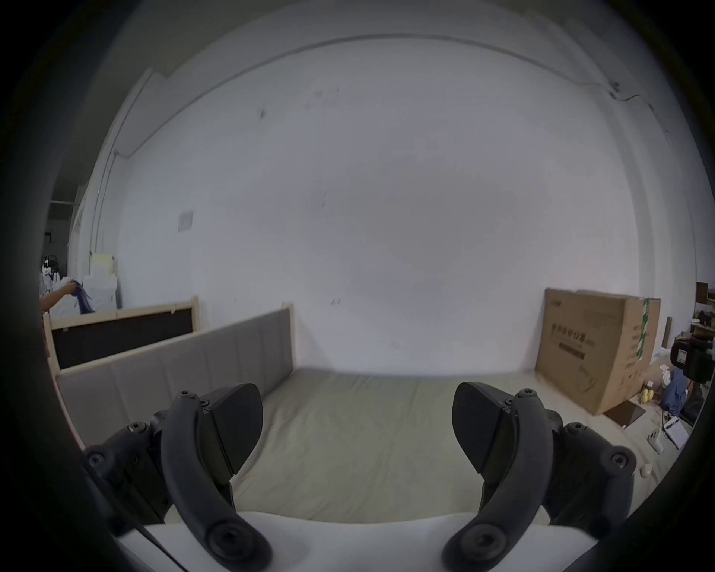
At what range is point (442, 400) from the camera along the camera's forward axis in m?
0.805

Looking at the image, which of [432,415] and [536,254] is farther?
[536,254]

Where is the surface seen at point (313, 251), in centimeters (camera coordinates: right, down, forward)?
(-25.3, -19.8, 116.6)

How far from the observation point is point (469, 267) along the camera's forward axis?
1.024 meters

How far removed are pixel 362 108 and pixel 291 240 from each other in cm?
99.4

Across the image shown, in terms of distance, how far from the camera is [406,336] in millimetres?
1100

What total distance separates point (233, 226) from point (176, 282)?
0.819 m

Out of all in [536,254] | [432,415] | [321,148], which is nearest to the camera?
[432,415]

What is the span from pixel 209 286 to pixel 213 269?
5.45 inches

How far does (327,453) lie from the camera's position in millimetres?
515

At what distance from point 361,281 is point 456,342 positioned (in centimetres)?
62.3

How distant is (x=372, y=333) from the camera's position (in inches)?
44.54

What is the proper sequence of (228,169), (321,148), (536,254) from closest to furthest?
(536,254) < (321,148) < (228,169)

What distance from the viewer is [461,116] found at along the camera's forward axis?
3.107 ft

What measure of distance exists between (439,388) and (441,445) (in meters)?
0.409

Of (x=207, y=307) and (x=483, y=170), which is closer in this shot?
(x=483, y=170)

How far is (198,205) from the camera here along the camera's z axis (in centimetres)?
132.2

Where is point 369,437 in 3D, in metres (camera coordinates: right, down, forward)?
(0.039, 0.513, 0.599)

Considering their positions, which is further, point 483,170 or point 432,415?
point 483,170

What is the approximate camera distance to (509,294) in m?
0.986

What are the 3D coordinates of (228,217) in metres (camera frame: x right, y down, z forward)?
(-0.919, -0.489, 1.266)

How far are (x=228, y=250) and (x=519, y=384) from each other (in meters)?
1.962

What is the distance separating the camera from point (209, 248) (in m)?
1.306
